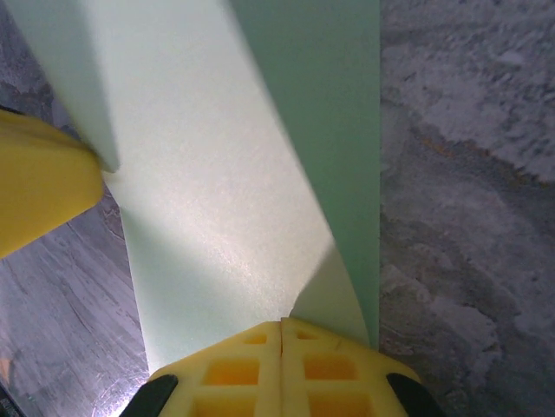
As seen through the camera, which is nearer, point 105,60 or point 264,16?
point 264,16

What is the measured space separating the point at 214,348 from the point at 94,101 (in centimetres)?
10.5

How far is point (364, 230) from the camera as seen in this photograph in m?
0.074

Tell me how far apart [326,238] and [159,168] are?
64mm

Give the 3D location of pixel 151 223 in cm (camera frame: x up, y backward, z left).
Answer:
(-0.5, -12.3, 4.6)

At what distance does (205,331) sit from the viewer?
118 mm

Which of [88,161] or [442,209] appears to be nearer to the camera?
[442,209]

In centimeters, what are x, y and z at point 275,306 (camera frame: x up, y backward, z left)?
(-2.7, -9.5, 0.1)

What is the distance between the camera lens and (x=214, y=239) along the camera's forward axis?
104 millimetres

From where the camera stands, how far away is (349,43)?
0.066m

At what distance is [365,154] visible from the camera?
0.070 meters

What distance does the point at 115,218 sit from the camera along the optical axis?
13.8 cm

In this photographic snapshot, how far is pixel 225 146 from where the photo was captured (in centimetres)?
9.2

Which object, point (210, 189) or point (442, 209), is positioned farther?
point (210, 189)

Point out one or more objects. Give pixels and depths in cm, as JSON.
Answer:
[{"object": "sheet", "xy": [217, 200], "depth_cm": 9.9}]

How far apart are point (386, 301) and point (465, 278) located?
0.017 meters

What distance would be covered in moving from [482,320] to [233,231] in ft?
0.209

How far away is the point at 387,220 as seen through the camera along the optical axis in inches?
2.76
